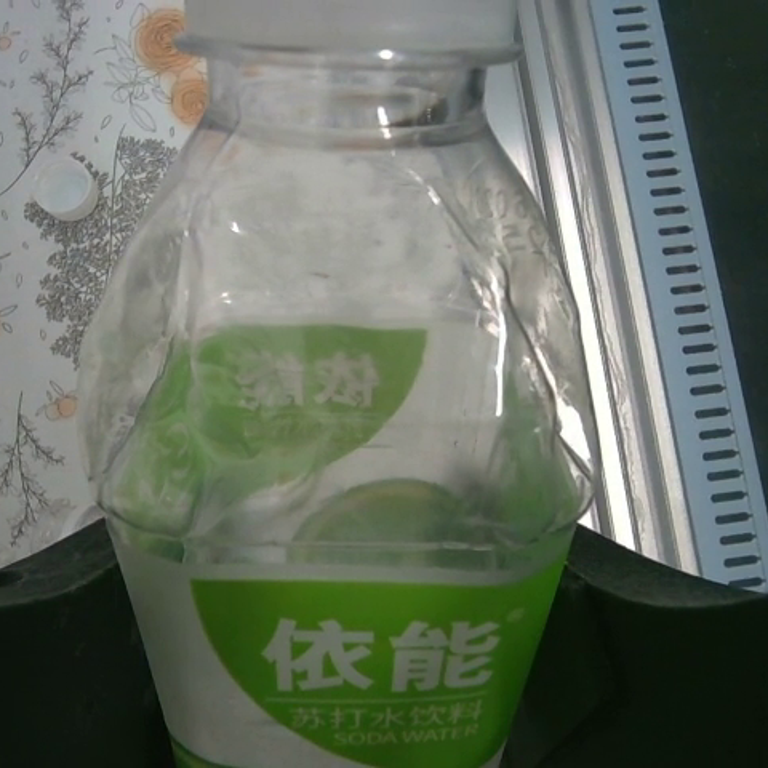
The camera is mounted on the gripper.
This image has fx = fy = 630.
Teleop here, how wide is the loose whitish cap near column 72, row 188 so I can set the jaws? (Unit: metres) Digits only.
0.034

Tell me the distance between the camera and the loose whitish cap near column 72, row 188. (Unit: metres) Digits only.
0.335

